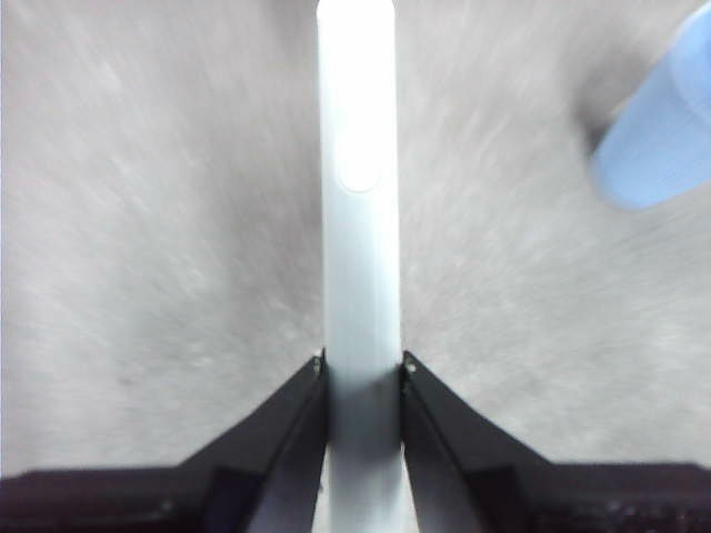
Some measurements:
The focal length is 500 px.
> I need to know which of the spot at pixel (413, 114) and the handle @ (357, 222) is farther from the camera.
spot at pixel (413, 114)
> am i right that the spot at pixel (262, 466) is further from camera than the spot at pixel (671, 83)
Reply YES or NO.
NO
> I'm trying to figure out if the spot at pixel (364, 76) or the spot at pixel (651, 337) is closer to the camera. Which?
spot at pixel (364, 76)
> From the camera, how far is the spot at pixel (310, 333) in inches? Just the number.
11.9
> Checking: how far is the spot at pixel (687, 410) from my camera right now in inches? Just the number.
12.1
